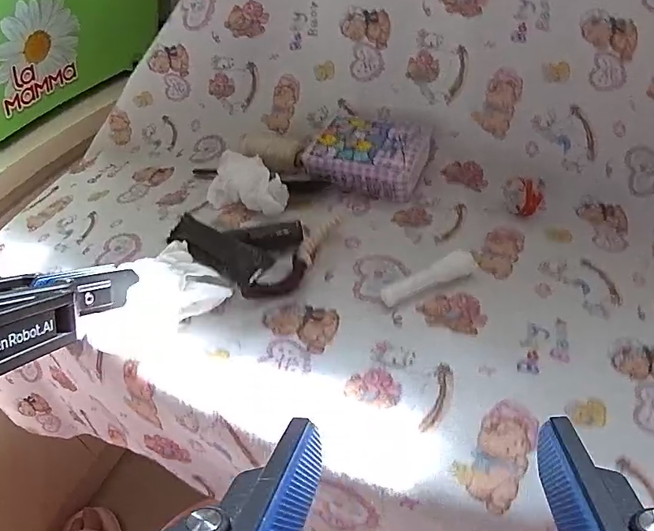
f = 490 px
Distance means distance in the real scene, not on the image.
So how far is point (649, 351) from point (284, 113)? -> Approximately 12.0 inches.
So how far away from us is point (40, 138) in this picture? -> Approximately 16.9 inches.
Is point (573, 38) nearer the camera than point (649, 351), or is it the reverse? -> Point (649, 351).
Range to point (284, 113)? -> Approximately 14.6 inches.
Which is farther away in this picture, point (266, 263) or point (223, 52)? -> Point (223, 52).
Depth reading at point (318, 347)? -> Approximately 8.6 inches.
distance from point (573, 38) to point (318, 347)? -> Approximately 9.8 inches.
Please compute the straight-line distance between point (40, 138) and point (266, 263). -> Approximately 14.0 inches.
